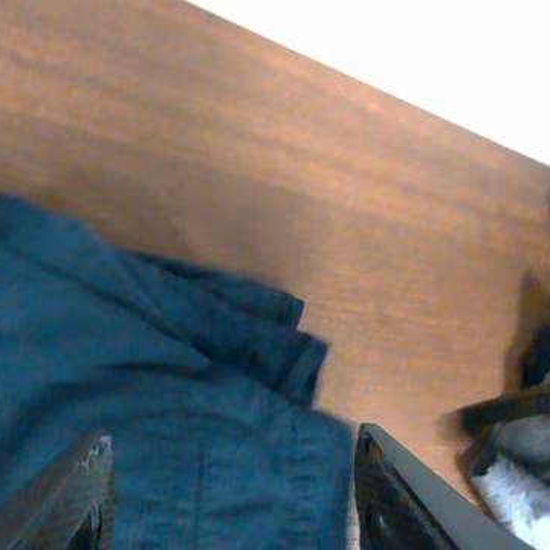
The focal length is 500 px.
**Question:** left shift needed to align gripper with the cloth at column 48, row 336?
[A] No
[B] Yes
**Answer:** [B]

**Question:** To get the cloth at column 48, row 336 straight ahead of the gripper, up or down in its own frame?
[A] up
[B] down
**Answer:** [B]

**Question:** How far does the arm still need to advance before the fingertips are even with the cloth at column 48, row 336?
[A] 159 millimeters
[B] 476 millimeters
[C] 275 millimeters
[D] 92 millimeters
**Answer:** [A]

